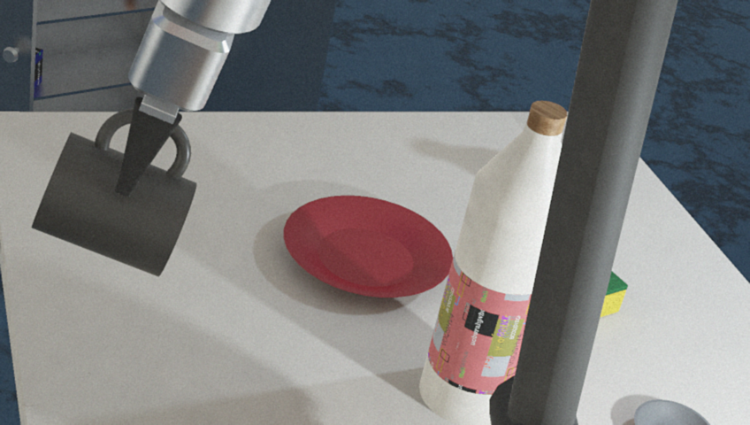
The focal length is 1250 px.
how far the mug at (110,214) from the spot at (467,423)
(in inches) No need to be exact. Around 18 in, point to point.
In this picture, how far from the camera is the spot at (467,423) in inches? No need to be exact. Depth: 45 in.
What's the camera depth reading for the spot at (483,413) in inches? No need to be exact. Its depth is about 45 in.
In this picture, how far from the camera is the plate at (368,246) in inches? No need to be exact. Estimated at 53 in.
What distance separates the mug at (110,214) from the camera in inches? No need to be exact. Roughly 32 in from the viewpoint.
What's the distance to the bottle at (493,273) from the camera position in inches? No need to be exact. It's about 42 in away.
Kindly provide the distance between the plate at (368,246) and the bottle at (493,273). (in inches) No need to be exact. ~12 in
